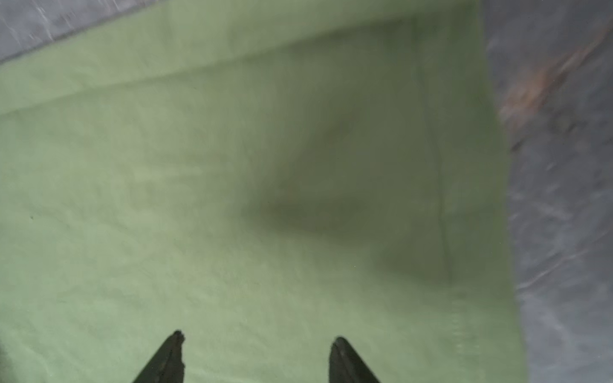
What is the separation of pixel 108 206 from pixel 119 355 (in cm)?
8.0

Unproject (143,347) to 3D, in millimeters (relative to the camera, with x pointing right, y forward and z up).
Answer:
(-89, 146, -80)

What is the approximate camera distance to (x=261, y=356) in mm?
139

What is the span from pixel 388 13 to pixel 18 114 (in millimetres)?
202

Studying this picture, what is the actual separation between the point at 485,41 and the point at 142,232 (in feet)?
0.553

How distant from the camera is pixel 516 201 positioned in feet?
0.402

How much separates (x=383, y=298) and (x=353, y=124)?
71 mm

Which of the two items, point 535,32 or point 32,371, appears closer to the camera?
point 535,32

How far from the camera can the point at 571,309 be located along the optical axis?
0.125 meters

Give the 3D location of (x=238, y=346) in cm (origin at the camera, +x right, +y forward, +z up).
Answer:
(-3.5, 14.0, -7.2)

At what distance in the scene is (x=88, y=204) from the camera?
0.463 ft

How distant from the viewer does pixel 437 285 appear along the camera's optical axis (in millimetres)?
128

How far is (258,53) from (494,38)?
90 millimetres

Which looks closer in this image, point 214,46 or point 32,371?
point 214,46

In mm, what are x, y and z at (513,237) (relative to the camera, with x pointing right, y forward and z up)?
(77, 124, -16)

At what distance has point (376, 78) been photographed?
0.121 metres

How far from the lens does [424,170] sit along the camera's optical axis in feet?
0.406

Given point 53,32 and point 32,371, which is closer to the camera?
point 53,32

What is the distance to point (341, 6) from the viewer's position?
12.0 cm

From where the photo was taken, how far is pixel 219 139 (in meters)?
0.131

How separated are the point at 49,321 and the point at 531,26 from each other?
26.9cm
